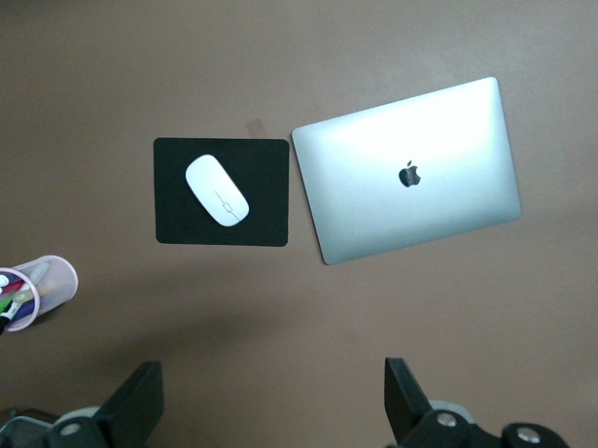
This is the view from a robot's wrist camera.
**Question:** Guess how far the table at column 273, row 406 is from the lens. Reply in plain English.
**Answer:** Close to 61.6 centimetres.

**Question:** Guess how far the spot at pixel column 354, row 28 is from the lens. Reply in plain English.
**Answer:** Close to 53.6 centimetres.

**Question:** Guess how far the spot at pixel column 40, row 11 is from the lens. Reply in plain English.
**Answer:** Close to 55.1 centimetres.

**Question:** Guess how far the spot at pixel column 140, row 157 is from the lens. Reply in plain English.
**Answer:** Close to 57.2 centimetres.

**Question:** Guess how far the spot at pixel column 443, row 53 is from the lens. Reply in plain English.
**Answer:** Close to 53.5 centimetres.

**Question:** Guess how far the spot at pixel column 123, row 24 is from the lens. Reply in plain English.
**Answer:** Close to 54.9 centimetres.

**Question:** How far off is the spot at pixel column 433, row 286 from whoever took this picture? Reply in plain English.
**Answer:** Approximately 57.9 centimetres.

